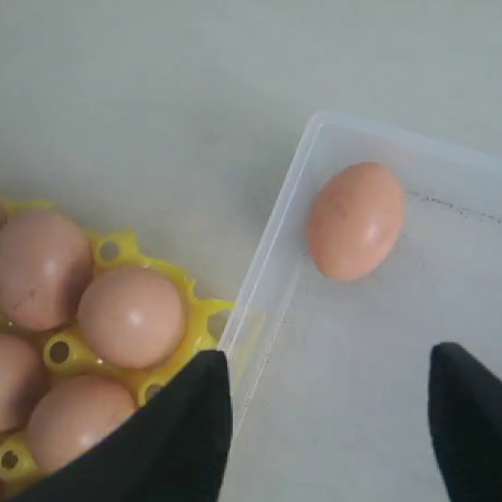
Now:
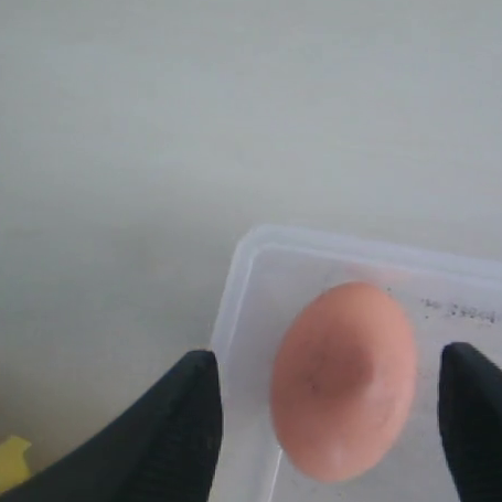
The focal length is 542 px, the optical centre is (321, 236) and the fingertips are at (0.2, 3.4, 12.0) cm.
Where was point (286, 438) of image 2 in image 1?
[315, 247]
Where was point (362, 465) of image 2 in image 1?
[359, 271]
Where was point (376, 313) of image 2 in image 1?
[385, 181]
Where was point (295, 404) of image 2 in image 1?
[326, 225]
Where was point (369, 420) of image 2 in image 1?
[370, 240]
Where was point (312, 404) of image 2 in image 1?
[338, 225]
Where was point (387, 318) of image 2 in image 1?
[392, 181]
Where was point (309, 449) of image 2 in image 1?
[329, 253]
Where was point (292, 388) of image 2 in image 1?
[326, 215]
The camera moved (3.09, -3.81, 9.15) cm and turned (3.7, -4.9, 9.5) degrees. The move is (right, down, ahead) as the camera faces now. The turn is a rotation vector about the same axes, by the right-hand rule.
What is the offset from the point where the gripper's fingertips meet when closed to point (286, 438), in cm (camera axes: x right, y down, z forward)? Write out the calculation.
Same point in image 1: (315, 247)
Lens distortion: small
With the camera's turn undone = (315, 247) rotated by (-3.7, 4.9, -9.5) degrees = (366, 279)
Parallax in y = 279 − 438 = -159 px
Pixels from centre = 279 − 236 = 43 px
Depth = (focal length × move down − pixels from centre × move ahead) ÷ parallax = (542 × (-3.81) − 43 × 9.15) ÷ (-159) = (-2065.02 − 393.45) ÷ (-159) = -2458.47 ÷ (-159) = 15.5 cm
Right of the camera = (x − centre x) × depth ÷ focal length = (286 − 321) × 15.5 ÷ 542 = -1.0 cm
Down from the camera = (y − centre y) × depth ÷ focal length = (438 − 236) × 15.5 ÷ 542 = 5.8 cm
Offset = (right, down, depth) − fingertips = (-1.0, 5.8, 15.5) − (0.2, 3.4, 12.0) = (-1.2, 2.4, 3.5) cm
Between the fingers? no
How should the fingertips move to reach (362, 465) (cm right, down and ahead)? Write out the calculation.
Same point in image 1: (359, 271)
Lens distortion: small
With the camera's turn undone = (359, 271) rotated by (-3.7, 4.9, -9.5) degrees = (414, 296)
Parallax in y = 296 − 465 = -169 px
Pixels from centre = 296 − 236 = 60 px
Depth = (focal length × move down − pixels from centre × move ahead) ÷ parallax = (542 × (-3.81) − 60 × 9.15) ÷ (-169) = (-2065.02 − 549) ÷ (-169) = -2614.02 ÷ (-169) = 15.5 cm
Right of the camera = (x − centre x) × depth ÷ focal length = (362 − 321) × 15.5 ÷ 542 = 1.2 cm
Down from the camera = (y − centre y) × depth ÷ focal length = (465 − 236) × 15.5 ÷ 542 = 6.5 cm
Offset = (right, down, depth) − fingertips = (1.2, 6.5, 15.5) − (0.2, 3.4, 12.0) = (1.0, 3.1, 3.5) cm
Between the fingers? no
